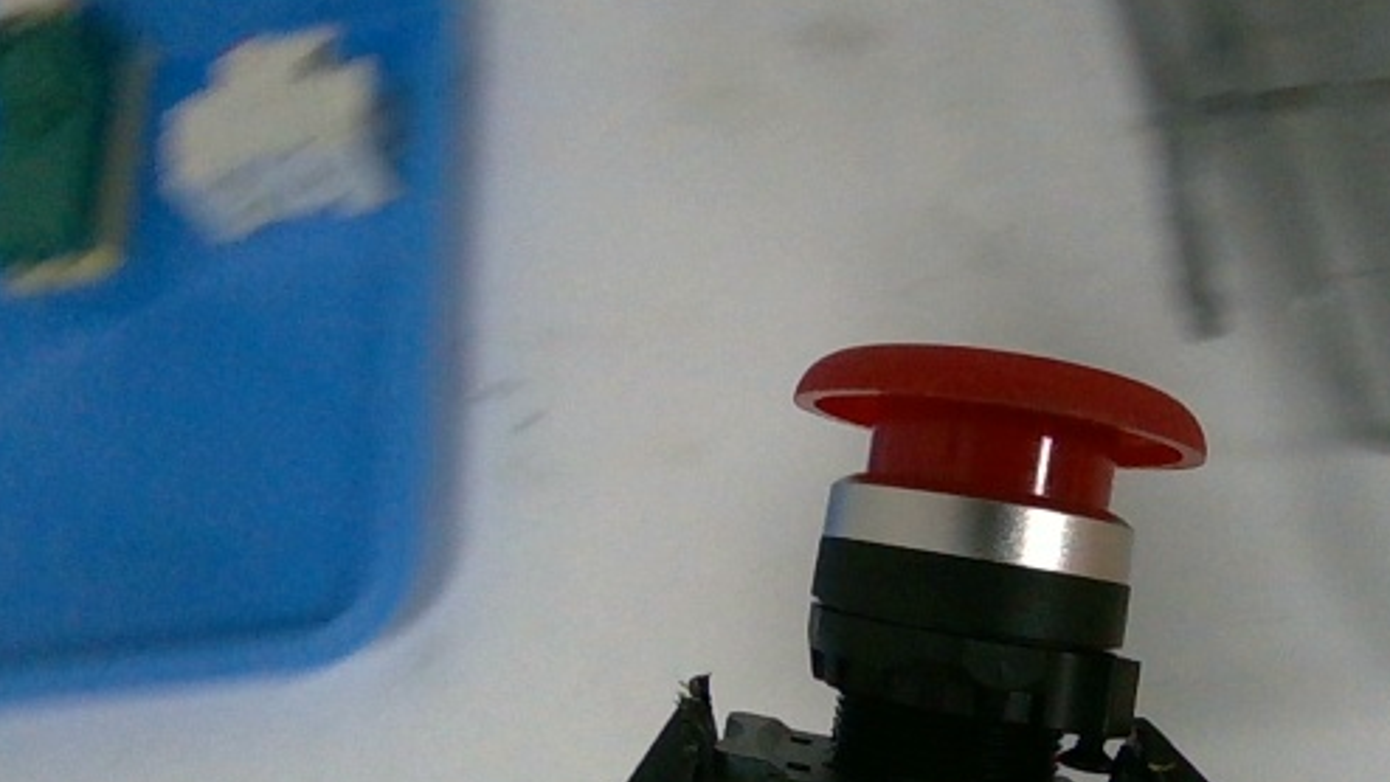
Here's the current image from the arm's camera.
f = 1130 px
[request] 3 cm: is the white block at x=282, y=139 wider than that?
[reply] yes
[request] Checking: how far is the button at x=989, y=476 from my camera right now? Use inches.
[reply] 3.4 in
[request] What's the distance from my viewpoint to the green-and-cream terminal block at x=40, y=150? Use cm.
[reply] 44.0 cm
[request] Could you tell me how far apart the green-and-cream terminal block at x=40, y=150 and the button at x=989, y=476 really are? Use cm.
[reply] 49.0 cm
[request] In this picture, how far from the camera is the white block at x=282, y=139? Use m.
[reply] 0.413 m
